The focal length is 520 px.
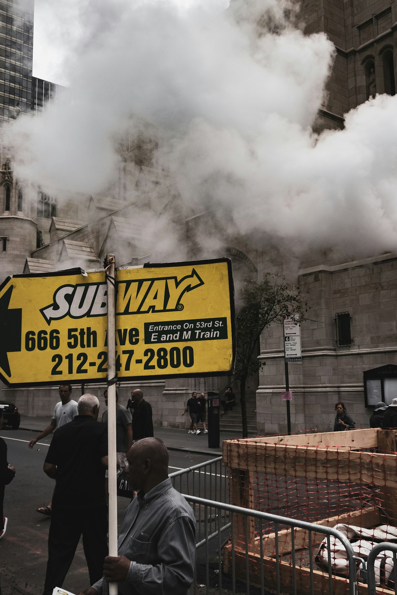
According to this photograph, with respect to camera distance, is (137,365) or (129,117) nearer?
(137,365)

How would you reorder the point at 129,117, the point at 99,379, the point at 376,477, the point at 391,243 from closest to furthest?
the point at 99,379 → the point at 376,477 → the point at 391,243 → the point at 129,117

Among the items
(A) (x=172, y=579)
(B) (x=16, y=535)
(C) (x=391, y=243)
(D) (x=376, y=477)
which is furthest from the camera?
(C) (x=391, y=243)

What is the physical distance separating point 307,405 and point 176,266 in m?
15.4

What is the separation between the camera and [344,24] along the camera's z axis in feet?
65.1

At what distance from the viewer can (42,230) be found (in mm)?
43506

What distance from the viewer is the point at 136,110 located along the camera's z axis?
17.1 metres

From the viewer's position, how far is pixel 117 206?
31335 millimetres

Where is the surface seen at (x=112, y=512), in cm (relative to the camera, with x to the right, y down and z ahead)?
(-36, 91, 222)

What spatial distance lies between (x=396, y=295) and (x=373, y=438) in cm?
987

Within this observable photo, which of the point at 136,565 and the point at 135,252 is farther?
the point at 135,252

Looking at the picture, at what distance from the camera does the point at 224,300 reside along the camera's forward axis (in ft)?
8.11

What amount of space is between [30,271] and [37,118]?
873 inches

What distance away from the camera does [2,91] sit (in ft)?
200

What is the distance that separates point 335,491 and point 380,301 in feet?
38.2

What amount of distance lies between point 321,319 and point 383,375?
9.10 ft

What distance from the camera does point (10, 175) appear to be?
39.4 meters

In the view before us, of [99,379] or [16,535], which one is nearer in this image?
[99,379]

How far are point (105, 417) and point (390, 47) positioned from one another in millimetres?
18044

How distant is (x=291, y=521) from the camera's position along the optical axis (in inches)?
129

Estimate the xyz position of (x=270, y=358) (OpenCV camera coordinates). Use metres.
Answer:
(2.50, 2.11, 18.06)

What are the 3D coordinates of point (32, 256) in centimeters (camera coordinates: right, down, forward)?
(-1301, -323, 4126)

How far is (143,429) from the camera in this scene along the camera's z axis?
8.11m
